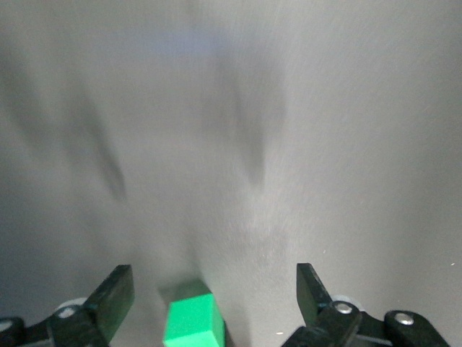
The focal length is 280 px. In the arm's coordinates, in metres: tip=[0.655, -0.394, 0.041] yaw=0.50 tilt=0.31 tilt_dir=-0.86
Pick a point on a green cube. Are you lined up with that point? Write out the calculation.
Green cube: pixel (195, 321)
Spot straight below the gripper: (214, 234)
Offset right in the image ≈ -0.017 m
Offset up in the image ≈ -0.058 m
Image right, in the arm's axes = (cos(yaw), sin(yaw)) = (cos(0.50), sin(0.50)) = (0.878, 0.479)
Image up, in the arm's axes = (-sin(yaw), cos(yaw)) = (-0.479, 0.878)
Move = offset right · image right + offset up · image up = -0.017 · (0.878, 0.479) + (-0.058) · (-0.479, 0.878) = (0.013, -0.059) m
Target = tip + move = (0.655, -0.394) + (0.013, -0.059) = (0.668, -0.453) m
Length of the move = √(0.013² + (-0.059)²) = 0.060 m
Lined up (within 0.02 m)? 0.060 ≥ 0.02, so no
